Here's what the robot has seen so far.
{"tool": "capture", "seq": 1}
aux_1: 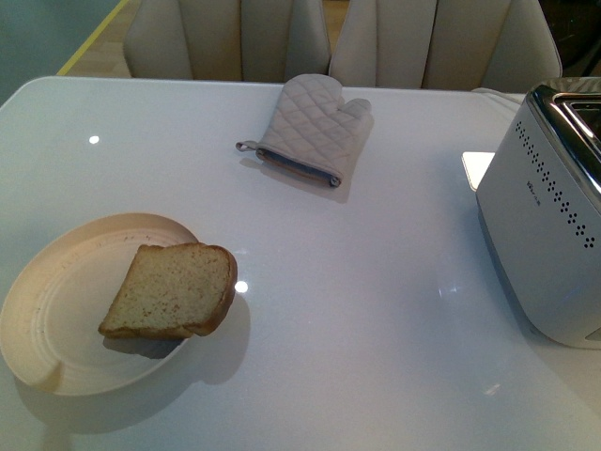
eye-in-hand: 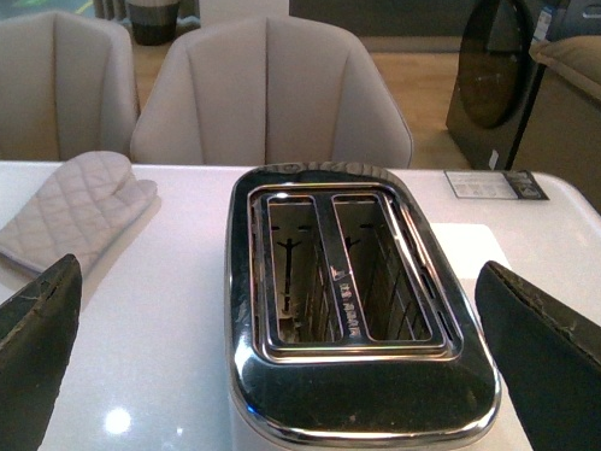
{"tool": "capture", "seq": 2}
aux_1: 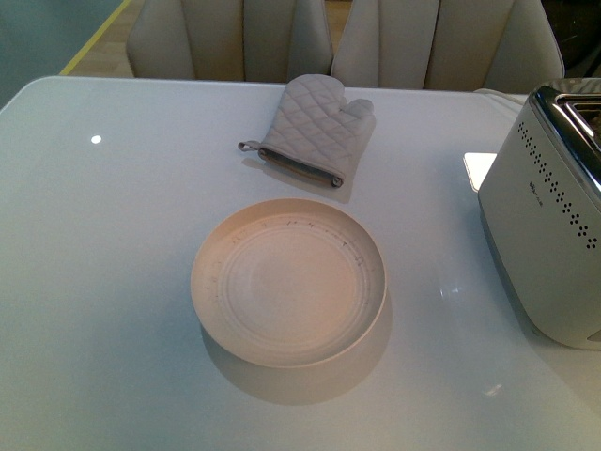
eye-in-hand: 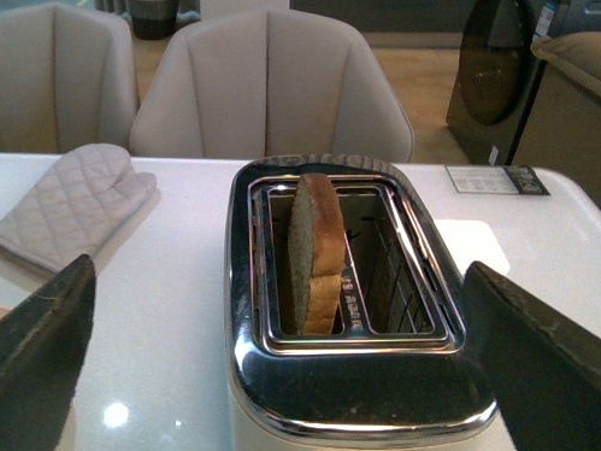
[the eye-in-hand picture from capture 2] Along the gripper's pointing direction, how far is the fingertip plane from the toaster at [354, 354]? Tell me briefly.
About 10.2 cm along the axis.

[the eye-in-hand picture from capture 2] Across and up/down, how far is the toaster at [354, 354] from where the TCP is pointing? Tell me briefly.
Adjust 5.6 cm to the right and 15.2 cm down.

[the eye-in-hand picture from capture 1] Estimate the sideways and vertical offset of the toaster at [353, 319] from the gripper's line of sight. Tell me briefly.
Go 6.2 cm to the right and 15.8 cm down.

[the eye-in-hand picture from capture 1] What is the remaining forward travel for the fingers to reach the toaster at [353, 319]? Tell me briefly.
About 13.1 cm along the axis.

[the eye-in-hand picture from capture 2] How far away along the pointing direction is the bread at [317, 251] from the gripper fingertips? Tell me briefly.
The bread at [317, 251]: 14.9 cm.

